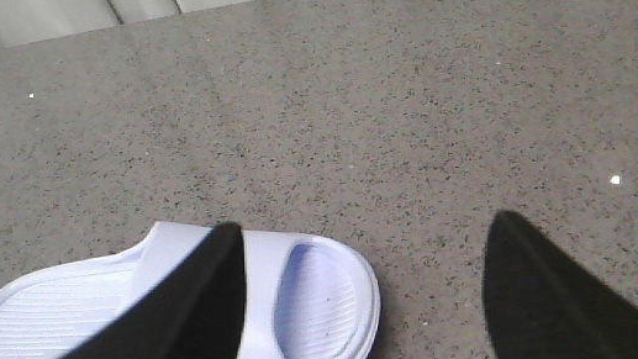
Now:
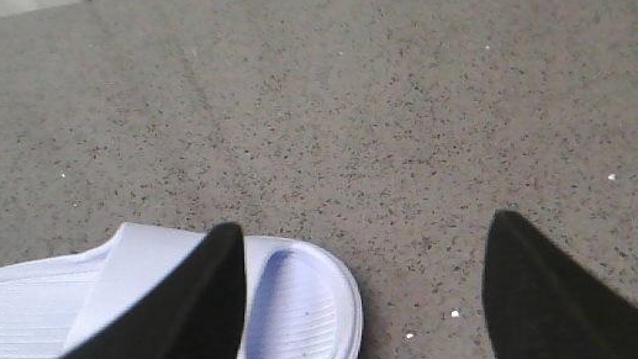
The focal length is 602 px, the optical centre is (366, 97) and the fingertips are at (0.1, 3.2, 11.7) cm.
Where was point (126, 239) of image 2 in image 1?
[159, 239]
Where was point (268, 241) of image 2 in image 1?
[288, 236]
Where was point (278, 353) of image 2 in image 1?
[303, 335]
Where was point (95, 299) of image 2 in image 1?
[132, 295]
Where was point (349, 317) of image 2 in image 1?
[367, 301]
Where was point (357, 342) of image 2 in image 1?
[375, 323]
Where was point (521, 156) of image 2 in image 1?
[530, 162]
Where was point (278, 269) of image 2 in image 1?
[300, 262]
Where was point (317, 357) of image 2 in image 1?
[339, 335]
